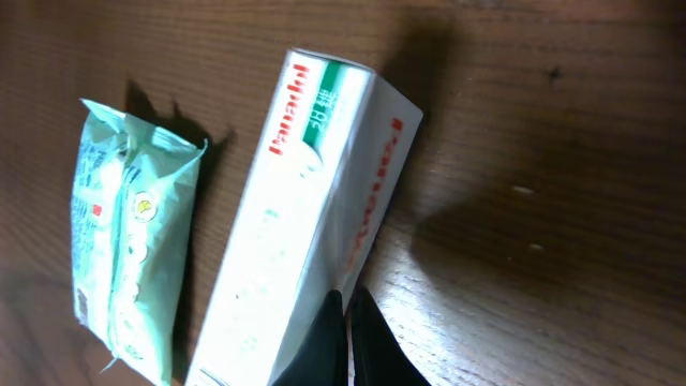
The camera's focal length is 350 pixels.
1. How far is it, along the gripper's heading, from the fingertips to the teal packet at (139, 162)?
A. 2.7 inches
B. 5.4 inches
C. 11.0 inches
A
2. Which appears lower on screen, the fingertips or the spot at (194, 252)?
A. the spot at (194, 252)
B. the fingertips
B
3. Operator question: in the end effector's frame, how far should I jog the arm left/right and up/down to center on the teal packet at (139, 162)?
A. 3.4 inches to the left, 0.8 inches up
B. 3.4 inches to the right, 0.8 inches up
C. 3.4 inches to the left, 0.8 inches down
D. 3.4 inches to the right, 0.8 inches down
A
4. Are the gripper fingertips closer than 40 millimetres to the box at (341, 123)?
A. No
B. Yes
A
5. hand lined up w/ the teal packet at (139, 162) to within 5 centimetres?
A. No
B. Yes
A
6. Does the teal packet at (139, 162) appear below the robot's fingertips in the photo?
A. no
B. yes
A
